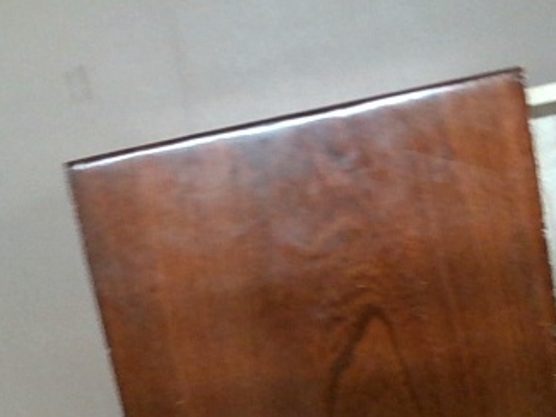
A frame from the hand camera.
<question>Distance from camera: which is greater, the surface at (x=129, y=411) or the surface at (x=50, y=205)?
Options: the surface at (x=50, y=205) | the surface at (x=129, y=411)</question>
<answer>the surface at (x=50, y=205)</answer>
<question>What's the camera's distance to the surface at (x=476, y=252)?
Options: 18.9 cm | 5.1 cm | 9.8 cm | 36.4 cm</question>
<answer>36.4 cm</answer>
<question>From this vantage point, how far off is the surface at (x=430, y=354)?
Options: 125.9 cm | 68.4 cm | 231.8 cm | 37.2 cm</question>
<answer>37.2 cm</answer>
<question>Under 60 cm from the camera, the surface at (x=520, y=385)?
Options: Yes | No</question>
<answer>Yes</answer>
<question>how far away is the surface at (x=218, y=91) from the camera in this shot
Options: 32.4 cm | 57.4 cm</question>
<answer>57.4 cm</answer>
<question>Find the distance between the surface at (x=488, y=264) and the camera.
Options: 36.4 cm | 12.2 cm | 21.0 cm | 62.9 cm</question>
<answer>36.4 cm</answer>
